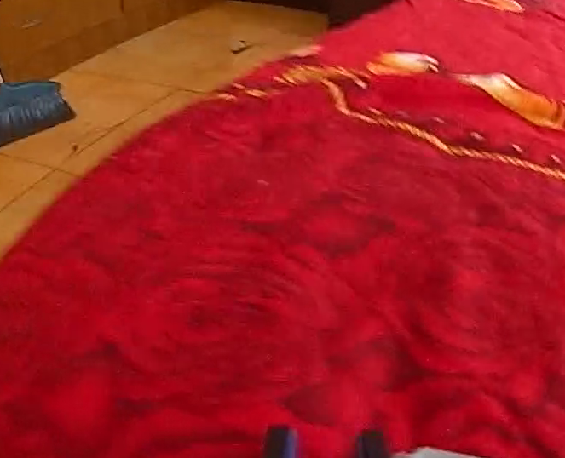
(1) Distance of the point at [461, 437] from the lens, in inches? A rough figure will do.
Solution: Roughly 5 inches.
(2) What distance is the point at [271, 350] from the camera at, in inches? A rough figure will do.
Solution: Roughly 6 inches.
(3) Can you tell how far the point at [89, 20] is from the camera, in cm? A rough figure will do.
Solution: Roughly 161 centimetres.
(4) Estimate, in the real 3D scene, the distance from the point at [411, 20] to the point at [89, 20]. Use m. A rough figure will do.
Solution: Roughly 1.38 metres.
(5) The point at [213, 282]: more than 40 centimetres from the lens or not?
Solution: Nope.
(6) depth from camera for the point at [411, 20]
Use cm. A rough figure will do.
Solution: Roughly 60 centimetres.
